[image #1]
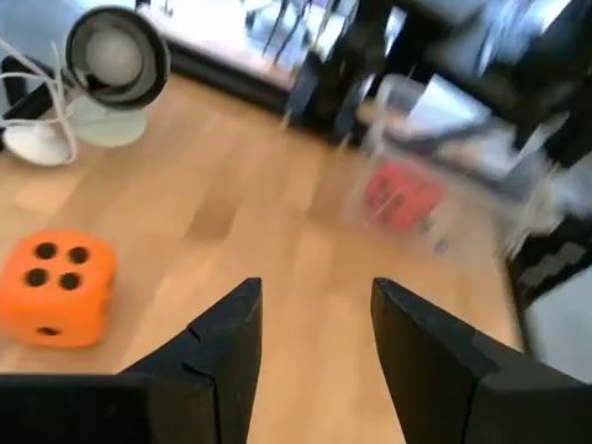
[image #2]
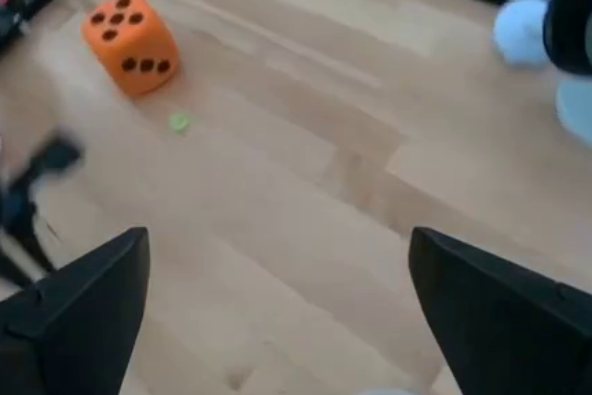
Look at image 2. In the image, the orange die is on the left.
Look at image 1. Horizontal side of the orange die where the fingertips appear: right
